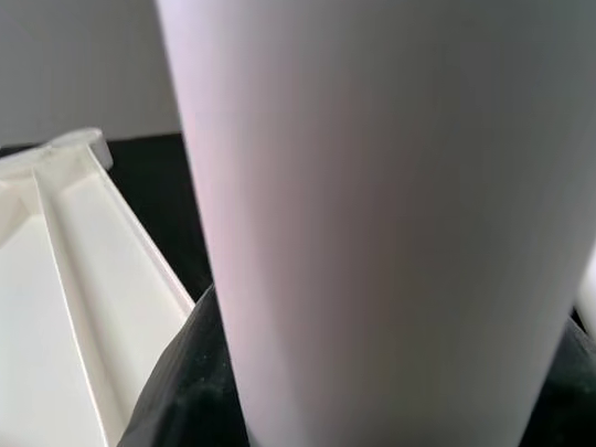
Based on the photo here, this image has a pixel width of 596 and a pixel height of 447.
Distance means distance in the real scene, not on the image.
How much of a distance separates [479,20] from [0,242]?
1.314 feet

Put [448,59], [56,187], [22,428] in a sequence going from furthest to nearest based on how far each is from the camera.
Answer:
[56,187] > [22,428] > [448,59]

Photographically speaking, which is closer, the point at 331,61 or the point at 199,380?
the point at 331,61

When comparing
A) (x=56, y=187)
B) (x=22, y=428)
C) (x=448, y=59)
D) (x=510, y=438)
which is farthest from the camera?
(x=56, y=187)

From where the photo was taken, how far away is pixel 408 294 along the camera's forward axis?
4.9cm

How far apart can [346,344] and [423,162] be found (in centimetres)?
2.4

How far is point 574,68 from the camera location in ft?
0.128

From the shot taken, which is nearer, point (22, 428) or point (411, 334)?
point (411, 334)

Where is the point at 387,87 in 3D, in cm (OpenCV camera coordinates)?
(0.8, -1.2, 3.9)

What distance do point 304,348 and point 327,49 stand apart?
34mm

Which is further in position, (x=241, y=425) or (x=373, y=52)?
(x=241, y=425)

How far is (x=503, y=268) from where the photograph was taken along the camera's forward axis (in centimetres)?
4.8

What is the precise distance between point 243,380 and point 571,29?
0.052m

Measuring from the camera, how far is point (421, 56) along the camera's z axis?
0.126ft

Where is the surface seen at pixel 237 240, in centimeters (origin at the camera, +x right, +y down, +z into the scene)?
(-0.7, 0.2, 5.2)

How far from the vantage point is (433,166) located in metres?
0.042

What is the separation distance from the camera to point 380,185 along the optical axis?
4.4cm

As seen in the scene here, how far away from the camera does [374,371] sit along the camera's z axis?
0.054 m

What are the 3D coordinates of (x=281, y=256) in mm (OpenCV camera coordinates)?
(-2, 4, 49)

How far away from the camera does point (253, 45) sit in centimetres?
4.0

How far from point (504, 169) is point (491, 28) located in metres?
0.013

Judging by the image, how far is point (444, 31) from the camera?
0.037 m
